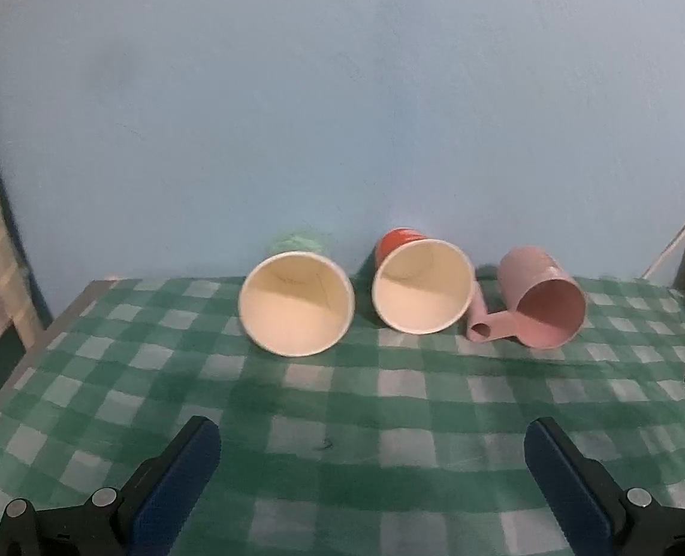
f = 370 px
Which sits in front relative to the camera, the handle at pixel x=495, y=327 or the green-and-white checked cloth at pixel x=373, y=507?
The green-and-white checked cloth, I think.
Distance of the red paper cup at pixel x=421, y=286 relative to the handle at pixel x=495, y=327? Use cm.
Around 9 cm, point to point.
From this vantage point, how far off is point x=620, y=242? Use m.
Somewhere near 0.40 m.
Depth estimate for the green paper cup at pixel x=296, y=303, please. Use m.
Maybe 0.34 m.
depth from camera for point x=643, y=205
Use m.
I'd estimate 0.38 m.
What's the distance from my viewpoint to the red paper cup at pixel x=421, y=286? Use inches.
Its depth is about 15 in.
